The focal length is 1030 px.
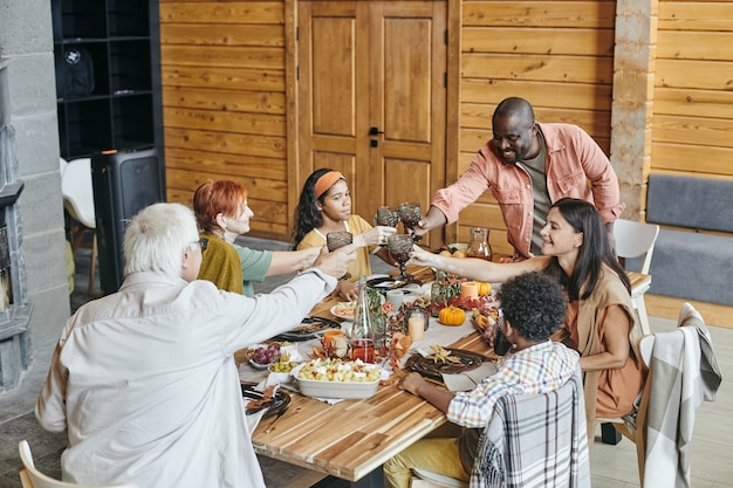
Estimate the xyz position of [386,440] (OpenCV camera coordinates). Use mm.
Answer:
(55, 525, 2748)

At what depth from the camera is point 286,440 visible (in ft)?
9.05

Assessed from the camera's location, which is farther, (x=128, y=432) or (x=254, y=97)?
(x=254, y=97)

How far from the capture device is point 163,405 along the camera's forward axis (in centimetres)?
254

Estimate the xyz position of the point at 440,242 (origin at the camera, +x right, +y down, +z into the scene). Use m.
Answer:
(0.54, -0.01, 7.50)

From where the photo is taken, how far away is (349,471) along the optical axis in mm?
2584

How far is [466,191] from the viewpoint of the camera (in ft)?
15.7

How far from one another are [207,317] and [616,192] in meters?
2.86

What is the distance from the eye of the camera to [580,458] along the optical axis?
9.95 feet

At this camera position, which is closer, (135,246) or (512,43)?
(135,246)

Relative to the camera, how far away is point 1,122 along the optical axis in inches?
201

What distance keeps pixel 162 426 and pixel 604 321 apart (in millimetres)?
1608

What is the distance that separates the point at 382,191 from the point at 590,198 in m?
2.93

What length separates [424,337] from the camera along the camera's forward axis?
3.65 metres

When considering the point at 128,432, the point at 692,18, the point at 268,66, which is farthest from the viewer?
the point at 268,66

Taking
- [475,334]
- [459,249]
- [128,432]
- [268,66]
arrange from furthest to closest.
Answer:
1. [268,66]
2. [459,249]
3. [475,334]
4. [128,432]

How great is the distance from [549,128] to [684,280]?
1.96 metres

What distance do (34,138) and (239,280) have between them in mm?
2358

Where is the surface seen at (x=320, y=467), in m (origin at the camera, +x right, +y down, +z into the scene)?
(-0.12, 0.57, 2.65)

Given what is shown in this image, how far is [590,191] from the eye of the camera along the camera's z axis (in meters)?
4.94

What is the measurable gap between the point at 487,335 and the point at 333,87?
180 inches

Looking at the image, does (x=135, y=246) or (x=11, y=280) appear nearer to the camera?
(x=135, y=246)

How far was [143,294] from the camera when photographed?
8.47 ft
